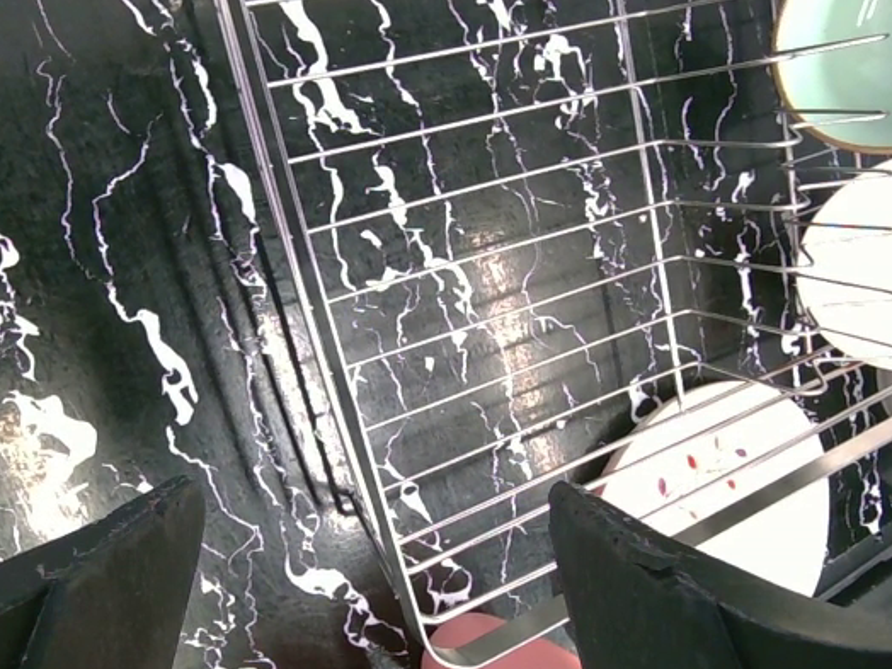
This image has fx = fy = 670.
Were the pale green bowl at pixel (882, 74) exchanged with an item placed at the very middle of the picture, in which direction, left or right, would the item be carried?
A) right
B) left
A) right

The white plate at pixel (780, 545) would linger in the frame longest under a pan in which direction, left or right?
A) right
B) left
A) right

